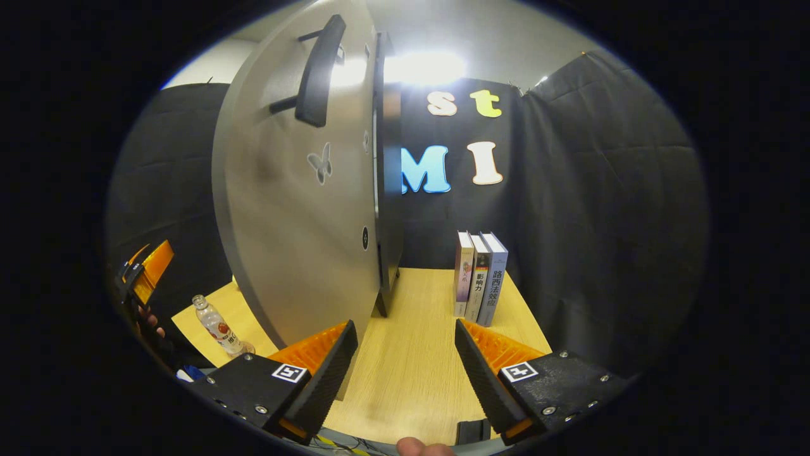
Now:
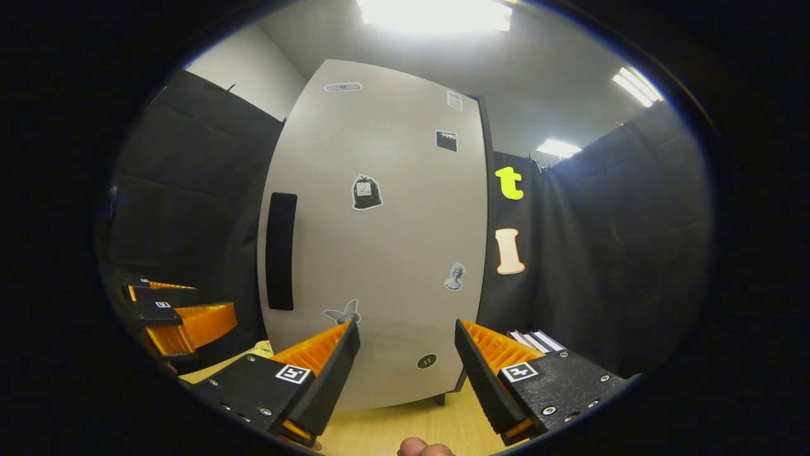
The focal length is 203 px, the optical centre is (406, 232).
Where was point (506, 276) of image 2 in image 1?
[483, 186]
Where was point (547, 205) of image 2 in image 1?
[528, 123]
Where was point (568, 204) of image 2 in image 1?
[549, 121]
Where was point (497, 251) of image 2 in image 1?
[472, 162]
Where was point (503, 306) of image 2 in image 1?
[480, 215]
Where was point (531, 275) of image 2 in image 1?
[511, 185]
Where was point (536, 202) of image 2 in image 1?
[516, 120]
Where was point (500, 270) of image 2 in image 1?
[476, 180]
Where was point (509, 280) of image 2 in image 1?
[486, 190]
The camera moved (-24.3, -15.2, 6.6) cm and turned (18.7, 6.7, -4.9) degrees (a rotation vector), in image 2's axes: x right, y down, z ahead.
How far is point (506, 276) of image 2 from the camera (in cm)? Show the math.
In image 1: (483, 186)
Lens distortion: too large to triangulate
Depth by eye ≈ 91.3 cm
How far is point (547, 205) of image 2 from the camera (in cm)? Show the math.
In image 1: (528, 123)
Lens distortion: too large to triangulate
Depth by eye ≈ 104.3 cm
